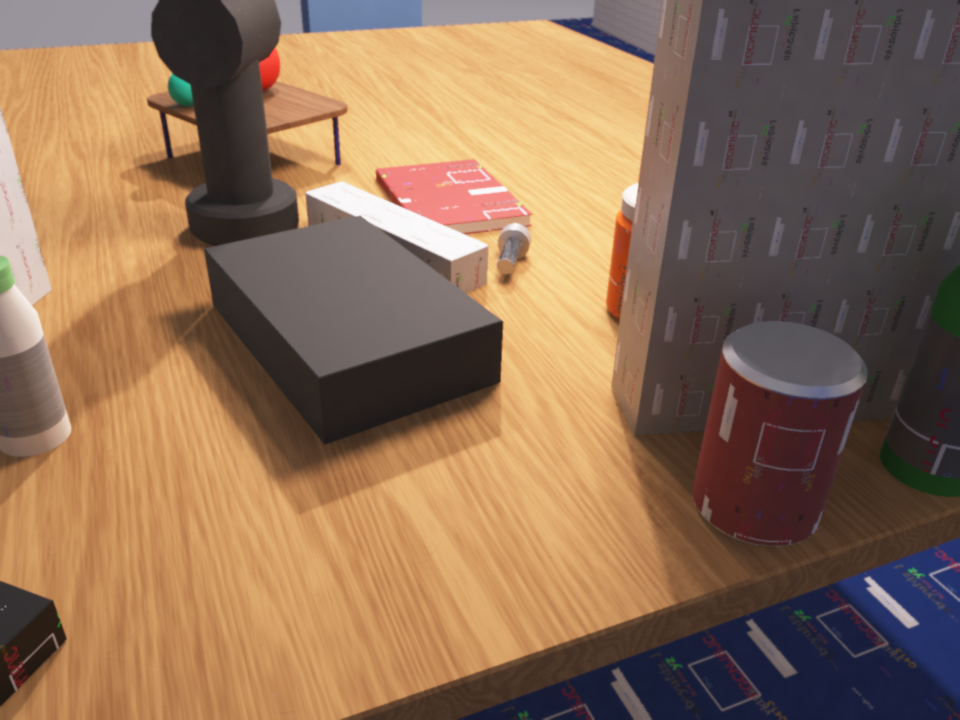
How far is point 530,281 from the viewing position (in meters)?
0.747

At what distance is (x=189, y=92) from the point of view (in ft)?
2.989

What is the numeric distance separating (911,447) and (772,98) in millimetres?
232

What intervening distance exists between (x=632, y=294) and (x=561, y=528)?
16.3 centimetres

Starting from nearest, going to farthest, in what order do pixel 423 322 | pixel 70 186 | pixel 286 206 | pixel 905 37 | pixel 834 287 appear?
pixel 905 37 < pixel 834 287 < pixel 423 322 < pixel 286 206 < pixel 70 186

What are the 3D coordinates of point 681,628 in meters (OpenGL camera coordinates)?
(0.108, -0.144, -0.448)

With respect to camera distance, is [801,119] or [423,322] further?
[423,322]

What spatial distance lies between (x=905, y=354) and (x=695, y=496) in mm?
184

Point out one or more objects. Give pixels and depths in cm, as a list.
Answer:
- bolt (512,246): 75.6 cm
- can (776,431): 42.9 cm

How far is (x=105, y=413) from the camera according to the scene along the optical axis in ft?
1.852

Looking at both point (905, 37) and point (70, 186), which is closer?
point (905, 37)

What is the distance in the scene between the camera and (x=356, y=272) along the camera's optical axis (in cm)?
63.6

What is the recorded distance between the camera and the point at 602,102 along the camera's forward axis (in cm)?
125.5

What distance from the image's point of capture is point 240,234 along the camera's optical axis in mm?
781

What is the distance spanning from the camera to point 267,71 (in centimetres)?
95.7

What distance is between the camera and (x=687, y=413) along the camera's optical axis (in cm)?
55.4

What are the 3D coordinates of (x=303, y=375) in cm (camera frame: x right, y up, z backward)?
(-11.4, -1.0, -53.7)

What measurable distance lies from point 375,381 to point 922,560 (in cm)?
116.5
